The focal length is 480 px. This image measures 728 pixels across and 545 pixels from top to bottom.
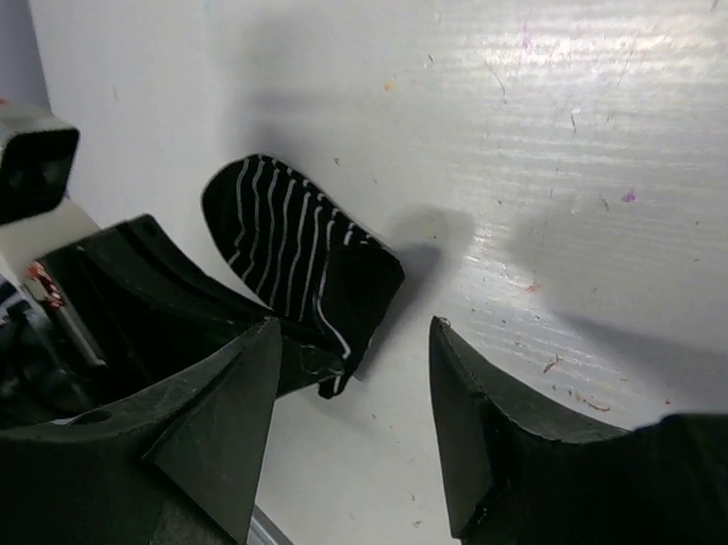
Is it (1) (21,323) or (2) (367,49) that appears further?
(1) (21,323)

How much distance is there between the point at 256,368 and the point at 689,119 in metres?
0.12

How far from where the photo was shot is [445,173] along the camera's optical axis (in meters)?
0.17

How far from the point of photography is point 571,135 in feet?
0.45

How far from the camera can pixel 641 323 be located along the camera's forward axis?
0.447 feet

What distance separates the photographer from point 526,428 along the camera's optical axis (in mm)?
70

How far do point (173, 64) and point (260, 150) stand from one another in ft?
0.36

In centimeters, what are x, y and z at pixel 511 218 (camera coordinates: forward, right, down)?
(15.9, 4.9, -1.8)

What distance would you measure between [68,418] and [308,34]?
211mm

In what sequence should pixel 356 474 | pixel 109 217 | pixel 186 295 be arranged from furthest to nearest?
pixel 109 217, pixel 356 474, pixel 186 295

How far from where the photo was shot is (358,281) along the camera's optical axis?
19.4 centimetres

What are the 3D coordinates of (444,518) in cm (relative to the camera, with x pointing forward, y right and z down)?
(22.0, 3.7, 11.4)

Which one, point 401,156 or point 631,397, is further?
point 401,156

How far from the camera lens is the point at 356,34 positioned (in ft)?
0.62

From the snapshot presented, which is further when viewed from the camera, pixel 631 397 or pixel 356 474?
pixel 356 474

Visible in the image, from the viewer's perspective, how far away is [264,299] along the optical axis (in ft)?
0.86

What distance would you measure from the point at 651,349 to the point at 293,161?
0.17m

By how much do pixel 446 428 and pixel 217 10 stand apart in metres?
0.25

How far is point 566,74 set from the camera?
0.14m

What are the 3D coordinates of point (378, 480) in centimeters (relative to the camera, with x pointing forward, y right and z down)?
(25.2, 0.7, 11.0)

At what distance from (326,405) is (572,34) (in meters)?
0.21

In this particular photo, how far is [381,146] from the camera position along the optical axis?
19.4cm

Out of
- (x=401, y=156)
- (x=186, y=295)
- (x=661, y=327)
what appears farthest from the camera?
(x=186, y=295)
